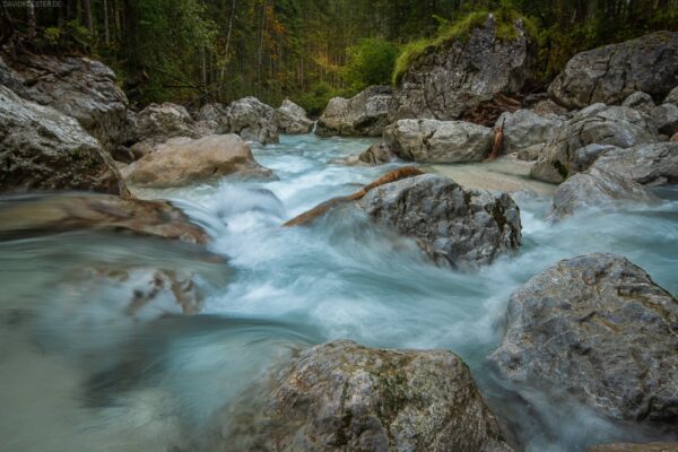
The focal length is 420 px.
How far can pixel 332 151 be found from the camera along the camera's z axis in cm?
1440

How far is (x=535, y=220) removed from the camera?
628cm

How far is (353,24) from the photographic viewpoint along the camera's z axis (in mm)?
42562

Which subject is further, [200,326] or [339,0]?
[339,0]

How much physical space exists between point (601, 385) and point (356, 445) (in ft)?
4.94

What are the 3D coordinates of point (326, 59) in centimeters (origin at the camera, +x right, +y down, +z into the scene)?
(-148, -1904, 4831)

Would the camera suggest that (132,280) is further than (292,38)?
No

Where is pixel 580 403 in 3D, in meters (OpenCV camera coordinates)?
(1.33, 0.98, 2.33)

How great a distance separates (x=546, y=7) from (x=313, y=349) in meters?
22.7

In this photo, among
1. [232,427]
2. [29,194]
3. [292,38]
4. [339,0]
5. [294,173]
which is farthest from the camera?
[339,0]

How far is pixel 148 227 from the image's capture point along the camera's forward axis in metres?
4.63

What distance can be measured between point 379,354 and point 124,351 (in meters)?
1.77

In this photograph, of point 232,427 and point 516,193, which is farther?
point 516,193

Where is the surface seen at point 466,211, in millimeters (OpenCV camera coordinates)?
(1436, -160, 4777)

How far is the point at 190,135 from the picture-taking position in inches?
505

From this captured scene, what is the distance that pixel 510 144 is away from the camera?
1088 centimetres

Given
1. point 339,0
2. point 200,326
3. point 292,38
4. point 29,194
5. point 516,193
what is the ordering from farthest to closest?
point 339,0 → point 292,38 → point 516,193 → point 29,194 → point 200,326

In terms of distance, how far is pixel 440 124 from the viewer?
36.1 ft

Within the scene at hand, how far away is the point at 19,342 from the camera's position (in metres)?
2.47

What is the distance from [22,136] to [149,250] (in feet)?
7.26

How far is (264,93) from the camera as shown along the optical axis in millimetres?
30359

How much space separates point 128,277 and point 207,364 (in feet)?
3.96

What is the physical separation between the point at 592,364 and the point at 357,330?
161cm
